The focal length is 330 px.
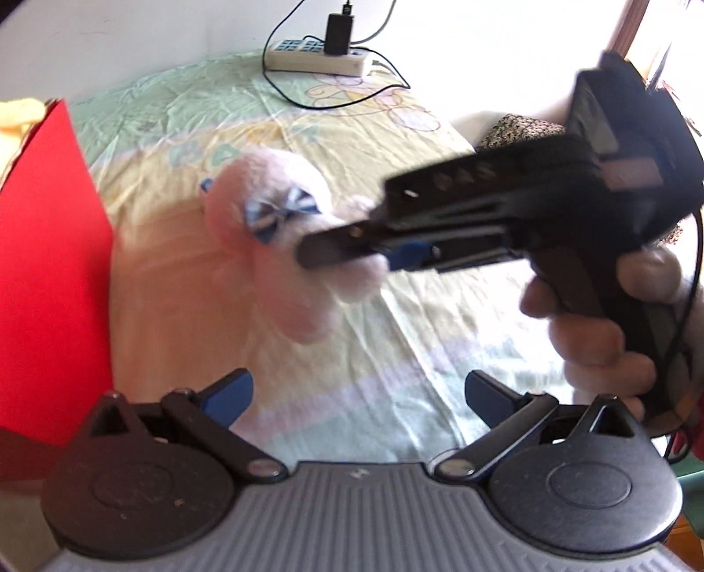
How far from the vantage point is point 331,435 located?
163 millimetres

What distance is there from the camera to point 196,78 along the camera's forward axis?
0.380 meters

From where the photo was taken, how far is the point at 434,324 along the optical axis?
21.1 cm

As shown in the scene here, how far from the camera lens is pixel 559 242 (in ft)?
0.353

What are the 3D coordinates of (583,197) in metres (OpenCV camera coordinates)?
(0.075, -0.033, 0.091)

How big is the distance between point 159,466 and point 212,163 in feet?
0.944

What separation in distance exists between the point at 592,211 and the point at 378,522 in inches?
4.57

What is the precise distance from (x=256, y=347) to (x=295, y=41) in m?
0.518

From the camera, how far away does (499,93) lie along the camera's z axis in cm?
75.0

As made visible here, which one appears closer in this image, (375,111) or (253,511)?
(253,511)

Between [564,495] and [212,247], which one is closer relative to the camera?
[564,495]

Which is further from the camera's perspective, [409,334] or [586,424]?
[409,334]

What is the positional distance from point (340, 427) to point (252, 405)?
5.0cm

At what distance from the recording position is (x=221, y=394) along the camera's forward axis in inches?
4.15

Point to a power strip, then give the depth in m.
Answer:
[317, 57], 0.394 m

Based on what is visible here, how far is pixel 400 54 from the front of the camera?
0.575m

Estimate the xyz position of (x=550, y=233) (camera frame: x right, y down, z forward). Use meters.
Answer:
(0.071, -0.023, 0.108)

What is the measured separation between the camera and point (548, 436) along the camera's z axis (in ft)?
0.267
